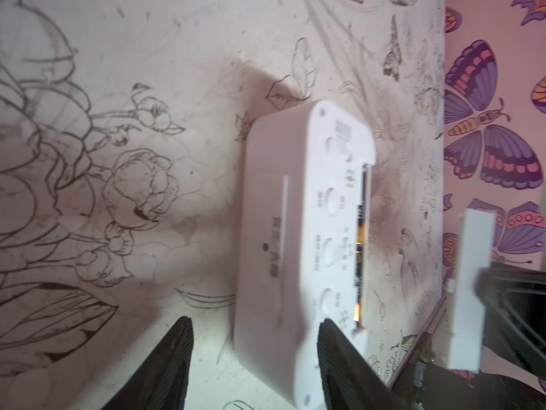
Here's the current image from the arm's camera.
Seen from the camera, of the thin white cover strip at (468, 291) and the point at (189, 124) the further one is the thin white cover strip at (468, 291).
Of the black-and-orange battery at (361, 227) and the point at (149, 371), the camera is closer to the point at (149, 371).
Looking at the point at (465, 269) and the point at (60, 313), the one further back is the point at (465, 269).
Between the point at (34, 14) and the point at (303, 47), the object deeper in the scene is the point at (303, 47).
